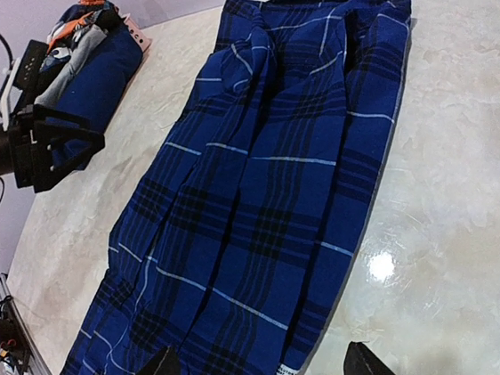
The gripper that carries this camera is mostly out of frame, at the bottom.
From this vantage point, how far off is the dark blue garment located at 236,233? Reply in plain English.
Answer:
It's about 26.6cm away.
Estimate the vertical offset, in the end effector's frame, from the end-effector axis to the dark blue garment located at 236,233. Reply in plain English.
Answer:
It's 4.7cm down.
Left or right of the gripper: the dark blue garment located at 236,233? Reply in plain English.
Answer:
I'd say left.
